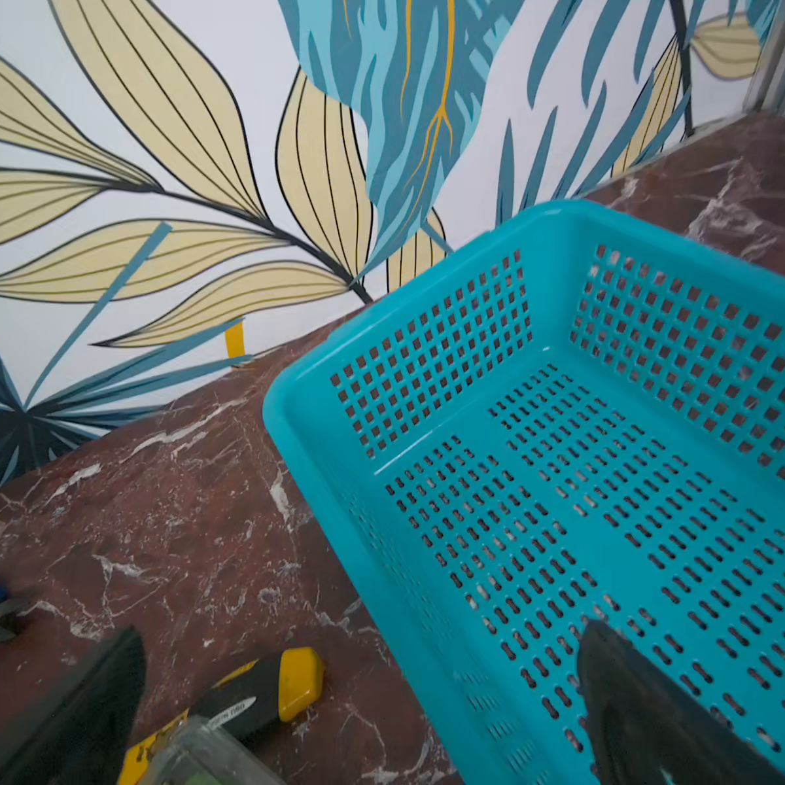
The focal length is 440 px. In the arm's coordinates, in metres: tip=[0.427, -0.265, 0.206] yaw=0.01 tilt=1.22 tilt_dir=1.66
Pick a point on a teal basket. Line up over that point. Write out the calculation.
Teal basket: pixel (610, 429)
Spot straight below the gripper: (441, 748)
Error right in the picture ~ 0.142 m
Error up in the picture ~ 0.165 m
Picture right, in the arm's axes = (cos(yaw), sin(yaw)) = (cos(0.01), sin(0.01)) = (1.000, 0.010)
Picture up, in the arm's axes = (-sin(yaw), cos(yaw)) = (-0.010, 1.000)
Move = error right * picture right + error up * picture up = 0.142 * (1.000, 0.010) + 0.165 * (-0.010, 1.000) = (0.140, 0.166) m
Target = tip + move = (0.427, -0.265) + (0.140, 0.166) = (0.567, -0.099) m
Length of the move = sqrt(0.140**2 + 0.166**2) = 0.217 m
Lined up before the move (within 0.02 m)? 0.217 >= 0.02, so no
